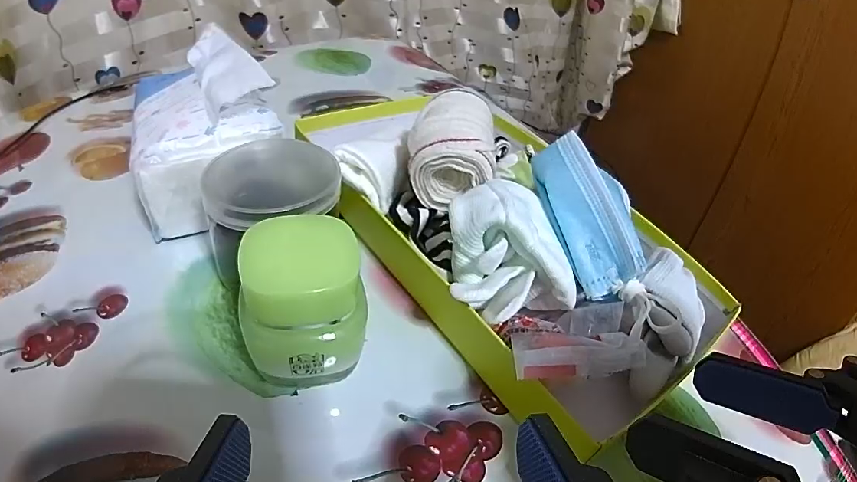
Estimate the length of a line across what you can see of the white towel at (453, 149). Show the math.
Real size ~ 4.4 cm
Edge pixels: (409, 151), (493, 148)
Size in pixels = sqrt((493 - 409)**2 + (151 - 148)**2) = 84 px
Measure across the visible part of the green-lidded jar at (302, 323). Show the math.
Real size ~ 7.3 cm
Edge pixels: (299, 214), (305, 386)
Size in pixels = sqrt((305 - 299)**2 + (386 - 214)**2) = 172 px
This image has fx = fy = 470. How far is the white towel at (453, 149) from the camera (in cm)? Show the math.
Distance from the camera = focal length * real size / size in pixels = 470 * 4.4 / 84 = 24.6 cm
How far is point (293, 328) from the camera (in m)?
0.177
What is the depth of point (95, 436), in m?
0.177
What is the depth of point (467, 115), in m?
0.242
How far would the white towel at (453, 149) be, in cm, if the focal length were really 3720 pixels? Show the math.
Distance from the camera = focal length * real size / size in pixels = 3720 * 4.4 / 84 = 194.9 cm
